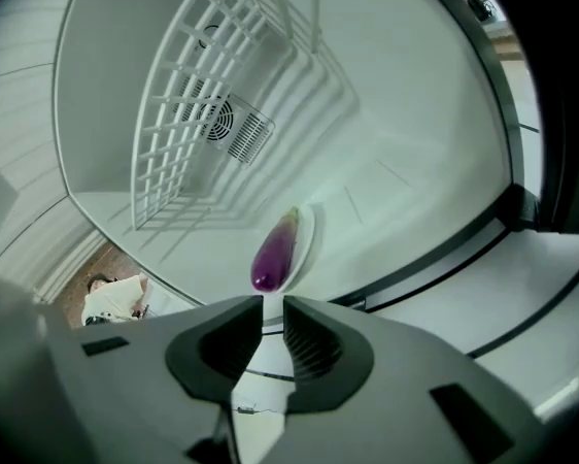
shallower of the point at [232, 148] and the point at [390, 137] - The point at [390, 137]
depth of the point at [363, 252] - 6 in
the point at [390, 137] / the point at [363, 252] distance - 8 in
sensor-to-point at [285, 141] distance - 10 in
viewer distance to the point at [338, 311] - 3 in
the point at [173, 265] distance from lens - 9 in
